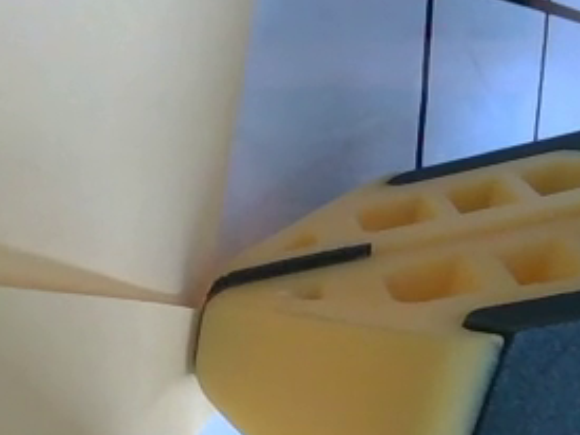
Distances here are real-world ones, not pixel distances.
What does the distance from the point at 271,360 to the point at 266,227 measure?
37 mm

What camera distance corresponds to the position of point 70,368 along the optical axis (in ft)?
0.332

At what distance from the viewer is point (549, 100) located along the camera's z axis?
11.62 inches

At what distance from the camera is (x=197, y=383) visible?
12.7 centimetres

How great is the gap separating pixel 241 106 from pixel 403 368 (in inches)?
2.10

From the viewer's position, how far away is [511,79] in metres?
0.254

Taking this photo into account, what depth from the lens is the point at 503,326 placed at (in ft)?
0.300

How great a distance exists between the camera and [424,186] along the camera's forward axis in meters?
0.132

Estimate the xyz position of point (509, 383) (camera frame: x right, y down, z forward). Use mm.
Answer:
(23, 18, 92)

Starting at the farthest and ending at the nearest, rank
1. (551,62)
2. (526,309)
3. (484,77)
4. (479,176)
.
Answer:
(551,62) → (484,77) → (479,176) → (526,309)

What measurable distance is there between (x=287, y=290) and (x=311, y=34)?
0.183 ft

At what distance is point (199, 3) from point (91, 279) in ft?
0.140

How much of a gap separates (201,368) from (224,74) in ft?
0.143

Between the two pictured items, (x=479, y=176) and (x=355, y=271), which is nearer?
(x=355, y=271)

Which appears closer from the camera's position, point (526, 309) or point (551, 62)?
point (526, 309)

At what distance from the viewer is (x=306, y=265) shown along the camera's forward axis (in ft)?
0.379

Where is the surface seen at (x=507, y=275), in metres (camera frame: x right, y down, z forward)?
(0.025, 0.007, 0.103)

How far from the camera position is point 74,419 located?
10.3 cm

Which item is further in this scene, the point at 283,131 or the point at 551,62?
the point at 551,62

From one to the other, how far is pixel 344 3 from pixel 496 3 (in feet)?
0.292

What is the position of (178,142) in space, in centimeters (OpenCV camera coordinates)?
(-1.6, -1.1, 11.8)

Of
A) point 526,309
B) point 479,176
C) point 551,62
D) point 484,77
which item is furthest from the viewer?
point 551,62

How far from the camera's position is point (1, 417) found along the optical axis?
9.1 centimetres
